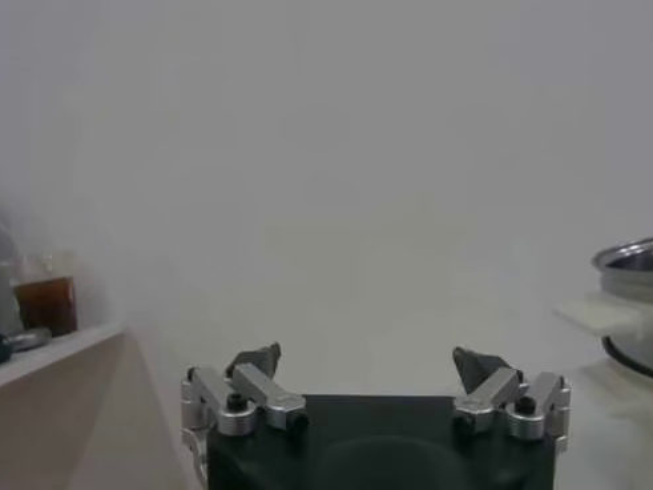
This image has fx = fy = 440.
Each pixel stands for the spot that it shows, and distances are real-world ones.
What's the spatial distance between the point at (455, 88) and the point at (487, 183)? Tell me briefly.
Approximately 5.8 inches.

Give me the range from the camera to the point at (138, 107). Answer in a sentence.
It's roughly 27.4 inches from the lens.

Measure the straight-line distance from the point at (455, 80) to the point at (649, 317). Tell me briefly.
About 18.5 inches apart.

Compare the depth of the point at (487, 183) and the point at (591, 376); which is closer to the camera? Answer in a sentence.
The point at (591, 376) sits closer.

